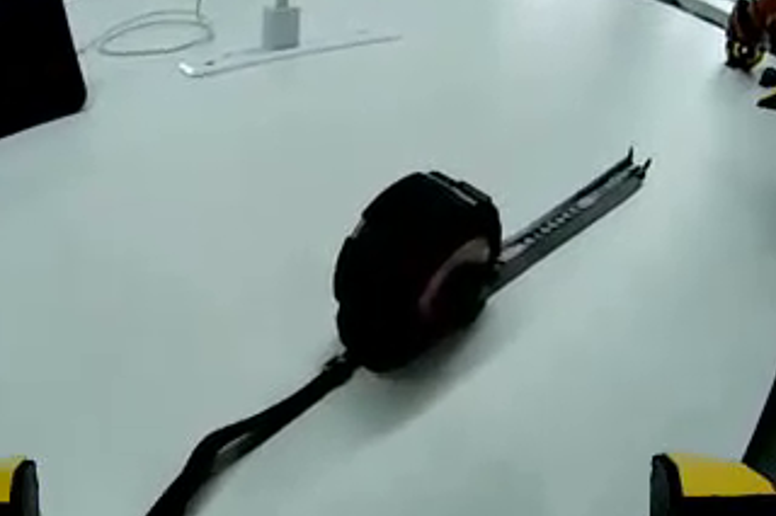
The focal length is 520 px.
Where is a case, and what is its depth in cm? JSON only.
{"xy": [415, 267], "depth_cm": 21.3}
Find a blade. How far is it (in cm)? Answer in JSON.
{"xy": [573, 214], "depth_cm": 35.6}
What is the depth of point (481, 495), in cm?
19.9
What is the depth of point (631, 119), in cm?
54.9
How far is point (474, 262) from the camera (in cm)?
24.0
